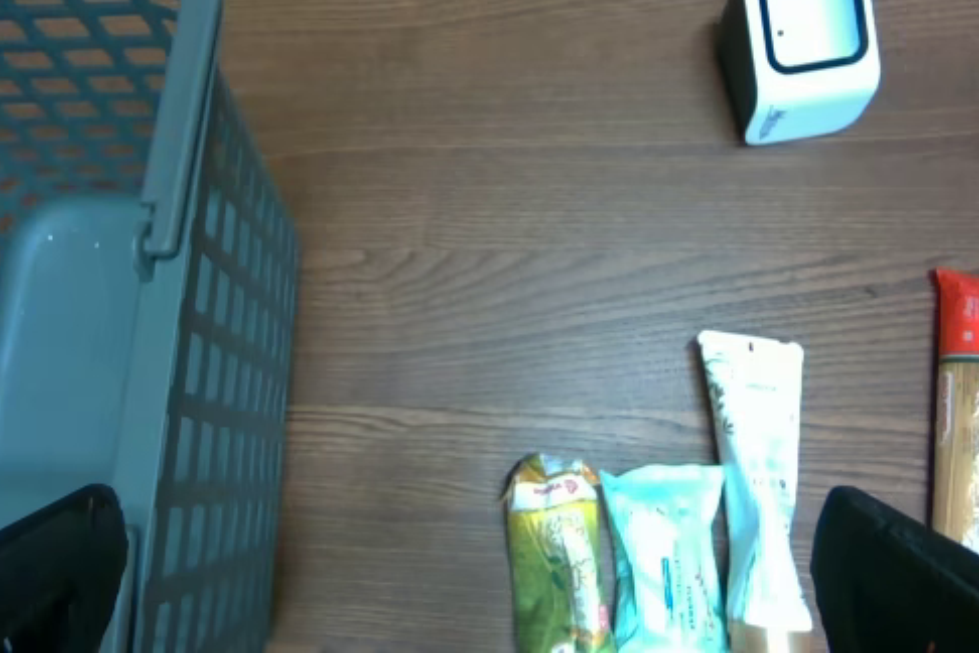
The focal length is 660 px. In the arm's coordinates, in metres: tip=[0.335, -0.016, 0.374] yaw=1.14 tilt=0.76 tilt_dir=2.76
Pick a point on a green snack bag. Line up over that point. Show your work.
Green snack bag: at (550, 494)
Where the gripper would land: (482, 502)
Offset right in the image ≈ 0.044 m
Offset up in the image ≈ 0.006 m
Image right, in the arm's axes = (cos(yaw), sin(yaw)) = (cos(1.14), sin(1.14)) = (0.418, 0.909)
Image up, in the arm's axes = (-sin(yaw), cos(yaw)) = (-0.909, 0.418)
Move = offset right · image right + offset up · image up = 0.044 · (0.418, 0.909) + 0.006 · (-0.909, 0.418) = (0.013, 0.043) m
New position = tip + move = (0.335, -0.016) + (0.013, 0.043) = (0.348, 0.027) m
Distance to move = √(0.013² + 0.043²) = 0.045 m
Lined up before the move (within 0.02 m)? 0.045 ≥ 0.02, so no
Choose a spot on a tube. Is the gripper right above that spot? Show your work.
Tube: at (752, 363)
Where the gripper would land: (482, 502)
Offset right in the image ≈ 0.188 m
Offset up in the image ≈ 0.093 m
Image right, in the arm's axes = (cos(yaw), sin(yaw)) = (cos(1.14), sin(1.14)) = (0.418, 0.909)
Image up, in the arm's axes = (-sin(yaw), cos(yaw)) = (-0.909, 0.418)
Move = offset right · image right + offset up · image up = 0.188 · (0.418, 0.909) + 0.093 · (-0.909, 0.418) = (-0.006, 0.210) m
New position = tip + move = (0.335, -0.016) + (-0.006, 0.210) = (0.329, 0.194) m
Distance to move = √((-0.006)² + 0.210²) = 0.210 m
Lined up (within 0.02 m)? 0.210 ≥ 0.02, so no
